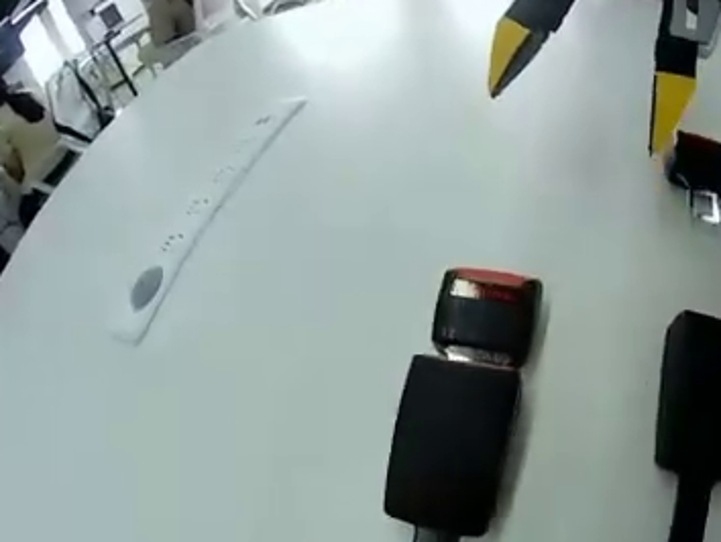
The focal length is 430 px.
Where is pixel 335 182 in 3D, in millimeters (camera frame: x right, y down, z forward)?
(-21, -67, 325)

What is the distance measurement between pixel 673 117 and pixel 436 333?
0.614 ft

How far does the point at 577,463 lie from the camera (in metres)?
0.160

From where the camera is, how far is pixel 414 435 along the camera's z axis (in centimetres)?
16.3

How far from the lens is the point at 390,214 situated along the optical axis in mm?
286

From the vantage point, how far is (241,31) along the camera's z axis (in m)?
0.758

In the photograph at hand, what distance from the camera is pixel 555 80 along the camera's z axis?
1.137 feet

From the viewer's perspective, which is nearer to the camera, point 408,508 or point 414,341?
point 408,508

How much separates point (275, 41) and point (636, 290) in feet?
2.106

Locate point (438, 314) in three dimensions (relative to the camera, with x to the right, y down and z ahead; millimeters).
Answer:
(39, 22, 210)

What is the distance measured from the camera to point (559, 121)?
30.5cm

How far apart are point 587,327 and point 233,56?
27.35 inches

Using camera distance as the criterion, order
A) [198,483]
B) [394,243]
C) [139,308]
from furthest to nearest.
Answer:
[139,308] > [394,243] > [198,483]

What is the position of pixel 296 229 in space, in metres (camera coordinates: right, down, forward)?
(-0.046, -0.030, 0.305)

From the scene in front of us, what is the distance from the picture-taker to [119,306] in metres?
0.325

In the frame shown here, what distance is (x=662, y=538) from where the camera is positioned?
0.125 meters

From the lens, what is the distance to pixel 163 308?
303 mm

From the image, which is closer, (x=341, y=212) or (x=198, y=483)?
(x=198, y=483)

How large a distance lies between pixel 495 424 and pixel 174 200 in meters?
0.363

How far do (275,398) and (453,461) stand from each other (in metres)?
0.111

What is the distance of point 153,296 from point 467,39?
41.2 centimetres

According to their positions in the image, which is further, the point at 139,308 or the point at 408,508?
the point at 139,308

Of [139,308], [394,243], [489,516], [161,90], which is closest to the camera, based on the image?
[489,516]
